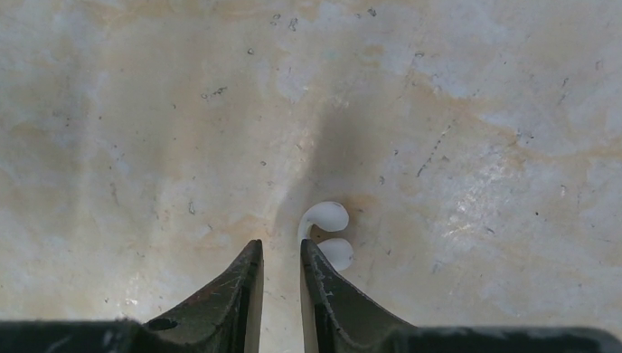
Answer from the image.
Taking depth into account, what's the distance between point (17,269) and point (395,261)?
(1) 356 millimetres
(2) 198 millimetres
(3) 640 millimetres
(2)

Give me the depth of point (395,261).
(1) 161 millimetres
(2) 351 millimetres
(1)

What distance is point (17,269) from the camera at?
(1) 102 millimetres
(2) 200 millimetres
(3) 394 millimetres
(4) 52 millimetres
(2)

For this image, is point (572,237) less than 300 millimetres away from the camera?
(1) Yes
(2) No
(1)

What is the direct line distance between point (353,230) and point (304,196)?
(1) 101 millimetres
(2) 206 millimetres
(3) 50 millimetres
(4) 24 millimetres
(4)

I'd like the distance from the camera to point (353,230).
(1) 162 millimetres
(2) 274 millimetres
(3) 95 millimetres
(1)

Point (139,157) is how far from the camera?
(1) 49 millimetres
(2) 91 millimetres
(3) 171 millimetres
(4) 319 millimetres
(3)

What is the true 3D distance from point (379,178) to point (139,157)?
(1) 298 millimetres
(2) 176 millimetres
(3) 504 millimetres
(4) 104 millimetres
(4)

